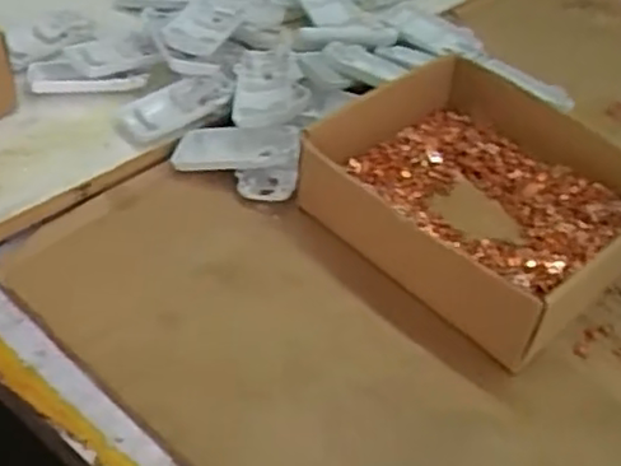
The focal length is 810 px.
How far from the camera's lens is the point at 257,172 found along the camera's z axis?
0.62 meters

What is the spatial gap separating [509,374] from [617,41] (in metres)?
0.47

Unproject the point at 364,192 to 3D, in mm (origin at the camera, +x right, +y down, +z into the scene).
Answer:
(36, -27, 535)

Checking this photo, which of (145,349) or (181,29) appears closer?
(145,349)

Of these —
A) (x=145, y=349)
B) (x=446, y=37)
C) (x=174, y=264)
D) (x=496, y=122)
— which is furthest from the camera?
(x=446, y=37)

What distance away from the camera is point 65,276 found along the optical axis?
0.55m

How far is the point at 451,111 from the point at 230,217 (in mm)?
200

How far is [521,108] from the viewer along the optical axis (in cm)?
61.9

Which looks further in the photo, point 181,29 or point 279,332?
point 181,29

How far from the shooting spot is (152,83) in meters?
0.66

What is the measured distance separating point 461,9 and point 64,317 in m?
0.52

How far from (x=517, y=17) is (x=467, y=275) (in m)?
0.45

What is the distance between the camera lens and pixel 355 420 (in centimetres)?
48.3

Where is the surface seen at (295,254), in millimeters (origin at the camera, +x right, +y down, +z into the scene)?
(-10, 15, 573)

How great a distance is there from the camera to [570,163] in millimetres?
613

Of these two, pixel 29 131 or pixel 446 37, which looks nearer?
pixel 29 131

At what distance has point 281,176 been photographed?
628 mm

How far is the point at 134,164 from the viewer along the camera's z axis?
2.022 feet

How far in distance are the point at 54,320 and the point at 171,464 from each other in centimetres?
13.3

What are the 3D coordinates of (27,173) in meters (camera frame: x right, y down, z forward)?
(-0.204, -0.043, 0.588)

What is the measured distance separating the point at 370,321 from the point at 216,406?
11.7cm

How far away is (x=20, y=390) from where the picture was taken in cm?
48.8

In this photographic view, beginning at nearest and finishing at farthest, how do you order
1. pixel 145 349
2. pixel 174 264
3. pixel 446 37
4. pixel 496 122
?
pixel 145 349 → pixel 174 264 → pixel 496 122 → pixel 446 37
